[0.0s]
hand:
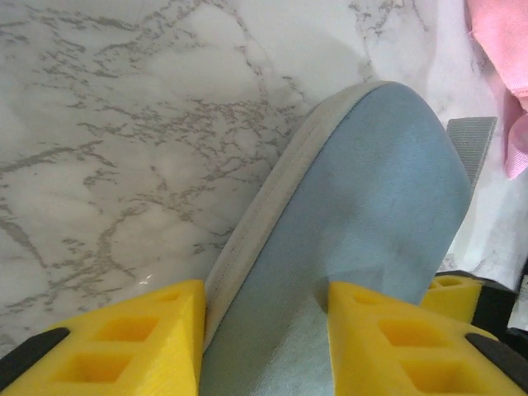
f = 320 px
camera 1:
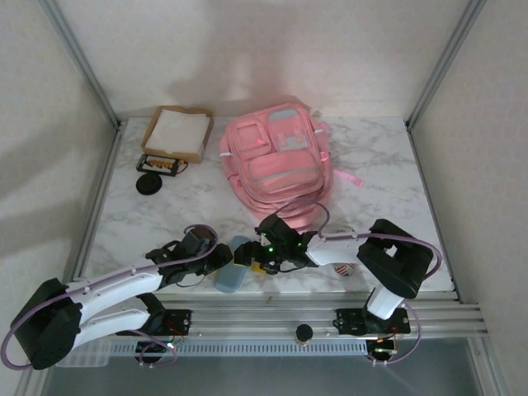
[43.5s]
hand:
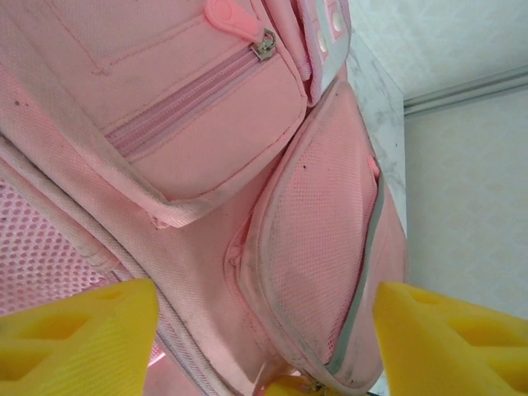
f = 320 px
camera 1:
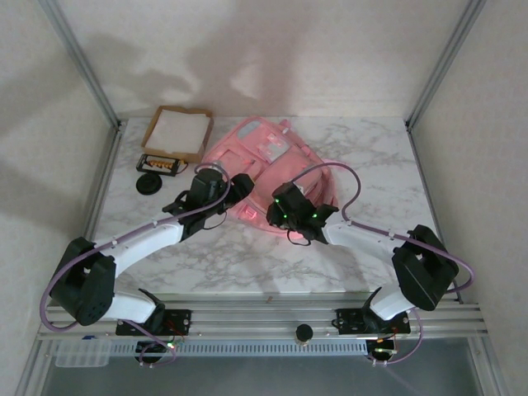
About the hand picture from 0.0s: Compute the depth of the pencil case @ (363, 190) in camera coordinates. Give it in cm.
9.6 cm.
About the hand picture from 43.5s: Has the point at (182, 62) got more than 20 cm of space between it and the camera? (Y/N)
N.
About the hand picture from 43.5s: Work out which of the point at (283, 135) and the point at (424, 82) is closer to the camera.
The point at (283, 135).
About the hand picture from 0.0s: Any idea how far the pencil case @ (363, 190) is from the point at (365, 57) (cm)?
6.6 cm.
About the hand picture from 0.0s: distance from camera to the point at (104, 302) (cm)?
9.4 cm.
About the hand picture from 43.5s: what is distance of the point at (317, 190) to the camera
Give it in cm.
18.3 cm.
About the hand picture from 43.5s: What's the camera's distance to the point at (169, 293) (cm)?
12.7 cm.
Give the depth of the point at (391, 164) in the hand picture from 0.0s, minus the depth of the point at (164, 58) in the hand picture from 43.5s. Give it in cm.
-2.4 cm.
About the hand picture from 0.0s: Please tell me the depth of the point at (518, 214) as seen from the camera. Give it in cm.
27.3 cm.
